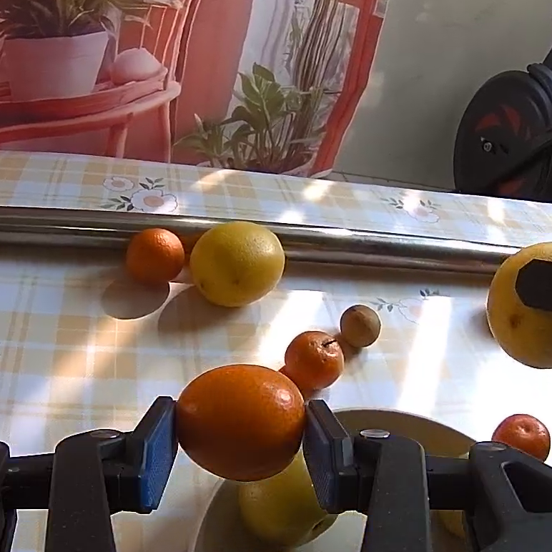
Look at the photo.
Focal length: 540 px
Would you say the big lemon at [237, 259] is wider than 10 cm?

nope

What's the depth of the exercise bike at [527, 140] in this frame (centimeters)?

116.1

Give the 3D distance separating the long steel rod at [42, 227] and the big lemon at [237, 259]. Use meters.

0.136

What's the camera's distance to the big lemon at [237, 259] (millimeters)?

324

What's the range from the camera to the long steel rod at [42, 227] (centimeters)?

34.7

